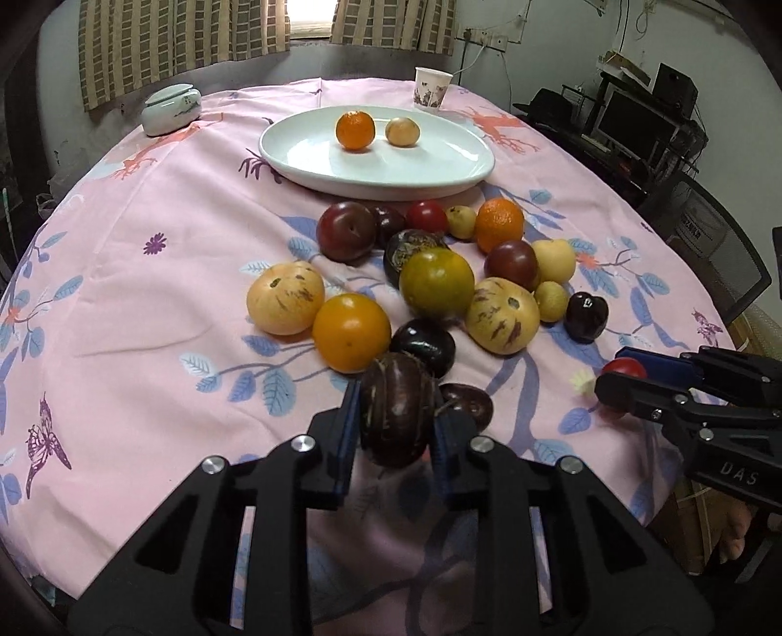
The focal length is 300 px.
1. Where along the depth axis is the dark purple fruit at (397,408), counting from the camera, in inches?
3.6 in.
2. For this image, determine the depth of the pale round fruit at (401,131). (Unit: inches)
12.2 in.
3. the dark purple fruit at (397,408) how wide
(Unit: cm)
2.5 cm.
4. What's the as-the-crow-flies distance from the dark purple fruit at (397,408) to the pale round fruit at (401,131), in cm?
32.6 cm.
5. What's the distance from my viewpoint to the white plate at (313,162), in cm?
28.0 cm.
